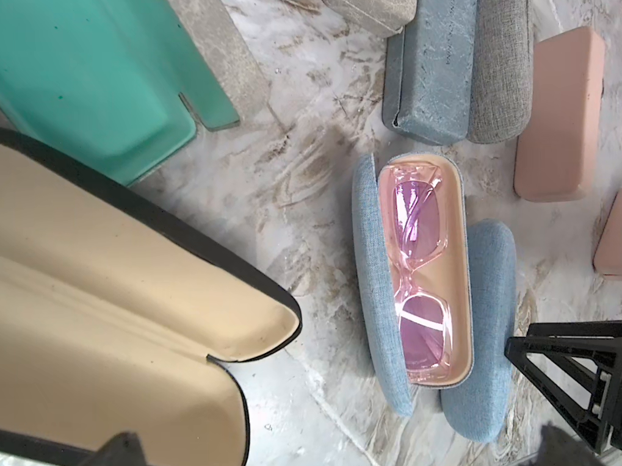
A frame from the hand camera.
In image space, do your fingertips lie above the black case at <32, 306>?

No.

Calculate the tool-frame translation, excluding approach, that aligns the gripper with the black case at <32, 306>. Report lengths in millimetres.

The alignment correction needed for the black case at <32, 306> in the gripper's frame is 129 millimetres left and 21 millimetres down.

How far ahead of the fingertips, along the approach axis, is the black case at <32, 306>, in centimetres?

Something like 7.7 centimetres.

